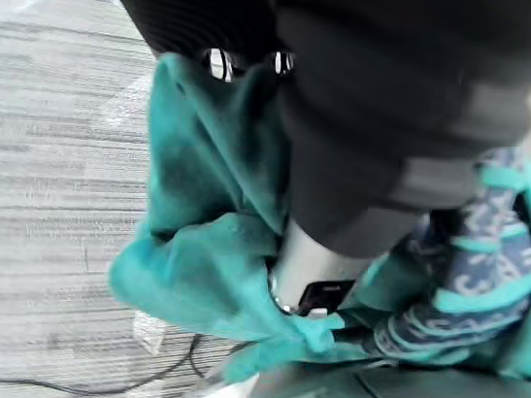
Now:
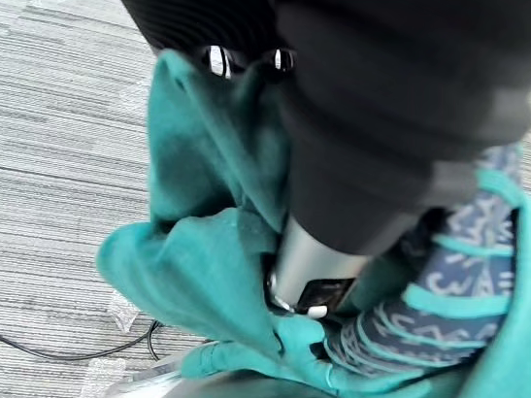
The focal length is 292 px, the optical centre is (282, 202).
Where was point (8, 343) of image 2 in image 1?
[40, 384]
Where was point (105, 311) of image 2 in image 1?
[130, 337]
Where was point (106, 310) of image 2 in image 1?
[131, 336]
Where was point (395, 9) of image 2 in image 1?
on the gripper
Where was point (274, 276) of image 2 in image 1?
moved
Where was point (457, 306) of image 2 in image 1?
moved
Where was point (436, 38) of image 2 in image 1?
on the gripper
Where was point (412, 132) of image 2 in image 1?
on the gripper
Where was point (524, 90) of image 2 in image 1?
on the gripper
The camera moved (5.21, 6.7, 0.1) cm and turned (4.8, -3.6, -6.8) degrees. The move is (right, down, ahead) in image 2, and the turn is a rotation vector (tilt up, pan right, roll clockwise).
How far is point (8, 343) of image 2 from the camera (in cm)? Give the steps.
In image 1: (40, 384)
Lens distortion: small
Without the rotation = (40, 384) rotated by (-4.8, 3.6, 6.8) degrees = (37, 379)
Parallax in y = 379 - 343 = 36 px
Pixels from centre = 379 - 202 = 177 px
Depth = (focal length * move down - pixels from centre * move ahead) / parallax = (292 * 6.7 - 177 * 0.1) / 36 = (1956.4 - 17.7) / 36 = 1938.7 / 36 = 53.9 cm
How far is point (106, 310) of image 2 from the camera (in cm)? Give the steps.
In image 1: (131, 336)
Lens distortion: small
Without the rotation = (131, 336) rotated by (-4.8, 3.6, 6.8) degrees = (132, 344)
Parallax in y = 344 - 310 = 34 px
Pixels from centre = 344 - 202 = 142 px
Depth = (focal length * move down - pixels from centre * move ahead) / parallax = (292 * 6.7 - 142 * 0.1) / 34 = (1956.4 - 14.2) / 34 = 1942.2 / 34 = 57.1 cm
